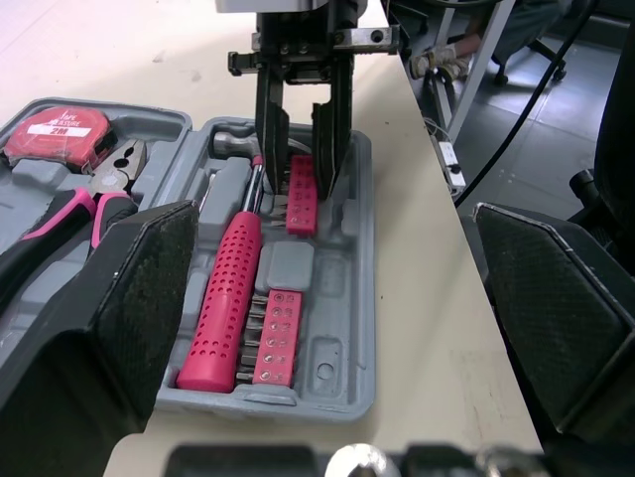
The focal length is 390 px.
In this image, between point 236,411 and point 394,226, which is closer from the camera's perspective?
point 236,411

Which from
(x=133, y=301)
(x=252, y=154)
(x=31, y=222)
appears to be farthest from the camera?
(x=252, y=154)

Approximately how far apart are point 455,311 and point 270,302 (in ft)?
0.311

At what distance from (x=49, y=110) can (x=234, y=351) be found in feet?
0.752

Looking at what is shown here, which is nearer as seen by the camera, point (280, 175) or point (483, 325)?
point (483, 325)

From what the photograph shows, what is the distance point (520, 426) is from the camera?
0.527ft

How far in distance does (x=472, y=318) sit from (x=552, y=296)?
5.31 inches

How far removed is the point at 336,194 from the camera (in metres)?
0.245

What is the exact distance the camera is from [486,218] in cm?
9.5

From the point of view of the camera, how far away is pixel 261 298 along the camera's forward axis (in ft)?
0.615

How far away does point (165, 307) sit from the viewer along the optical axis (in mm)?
77

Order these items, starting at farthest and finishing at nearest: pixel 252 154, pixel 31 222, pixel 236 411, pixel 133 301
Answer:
pixel 252 154
pixel 31 222
pixel 236 411
pixel 133 301

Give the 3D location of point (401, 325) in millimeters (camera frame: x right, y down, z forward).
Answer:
(41, 43, 191)

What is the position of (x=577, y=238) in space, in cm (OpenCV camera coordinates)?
(4.7, 0.0, 6.9)

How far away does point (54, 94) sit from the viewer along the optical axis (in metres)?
0.336

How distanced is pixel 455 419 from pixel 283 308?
0.289ft

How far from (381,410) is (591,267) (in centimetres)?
12.0

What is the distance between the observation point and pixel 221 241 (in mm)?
208

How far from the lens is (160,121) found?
28.0 centimetres

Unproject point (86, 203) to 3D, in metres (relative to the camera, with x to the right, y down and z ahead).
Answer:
(-0.131, -0.019, 0.219)

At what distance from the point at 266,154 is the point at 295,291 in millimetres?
82

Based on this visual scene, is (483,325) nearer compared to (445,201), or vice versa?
(483,325)

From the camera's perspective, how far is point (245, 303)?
0.185m
